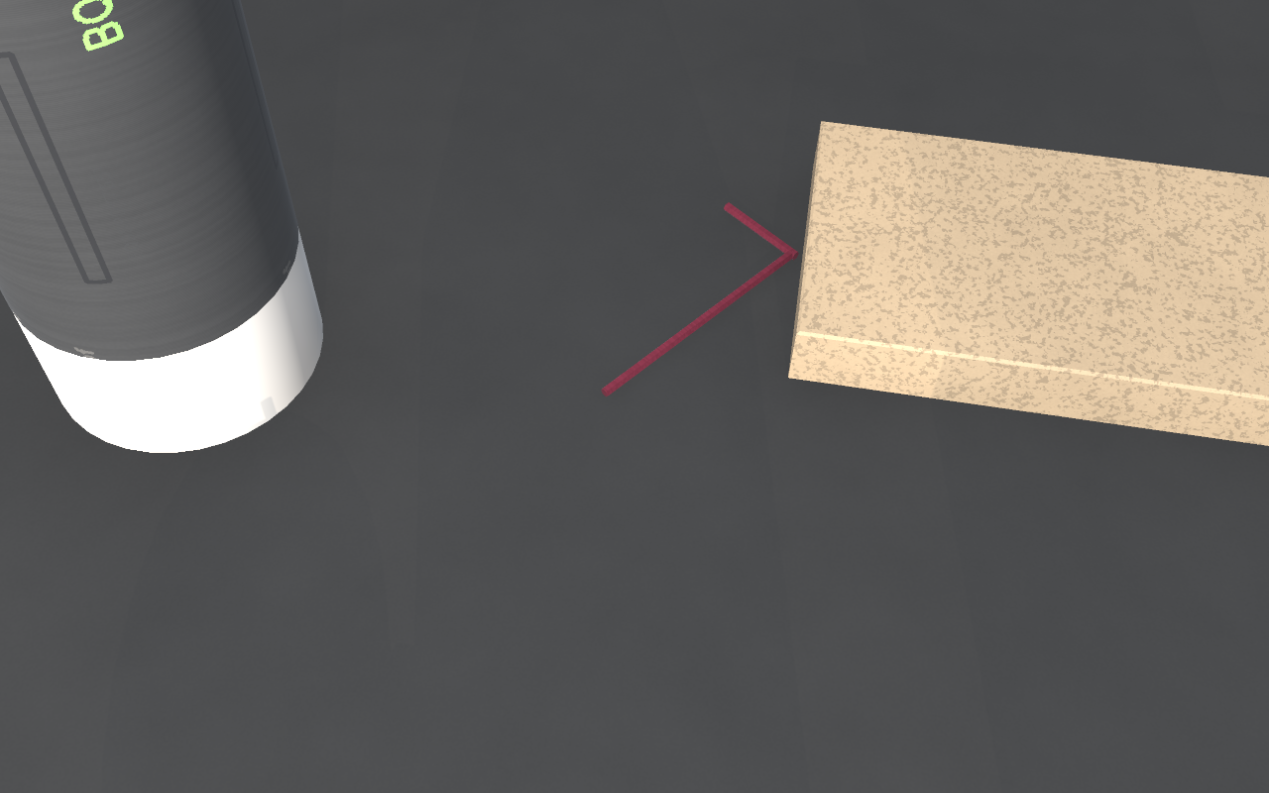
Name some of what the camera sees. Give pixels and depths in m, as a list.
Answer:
- hex key (719, 305): 0.391 m

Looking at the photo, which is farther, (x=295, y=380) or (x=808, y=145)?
(x=808, y=145)

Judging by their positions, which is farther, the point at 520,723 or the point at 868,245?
the point at 868,245

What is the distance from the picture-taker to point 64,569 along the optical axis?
335mm

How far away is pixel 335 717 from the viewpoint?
0.31 m

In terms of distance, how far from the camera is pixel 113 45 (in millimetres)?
259

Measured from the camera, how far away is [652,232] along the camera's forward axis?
41.2 cm

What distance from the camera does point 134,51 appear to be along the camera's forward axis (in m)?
0.26

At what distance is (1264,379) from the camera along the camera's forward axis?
0.35 metres

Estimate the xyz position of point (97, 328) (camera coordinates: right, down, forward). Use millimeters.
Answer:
(-129, -16, 316)

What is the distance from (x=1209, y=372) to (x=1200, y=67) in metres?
0.16

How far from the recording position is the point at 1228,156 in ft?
1.44

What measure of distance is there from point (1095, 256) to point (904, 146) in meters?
0.07

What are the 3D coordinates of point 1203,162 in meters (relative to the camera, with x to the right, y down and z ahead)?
(0.189, -0.078, 0.438)

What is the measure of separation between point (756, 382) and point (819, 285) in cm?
3.3

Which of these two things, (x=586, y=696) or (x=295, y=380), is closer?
(x=586, y=696)

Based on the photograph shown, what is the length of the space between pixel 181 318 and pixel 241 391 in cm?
3.5

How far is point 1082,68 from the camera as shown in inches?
18.33
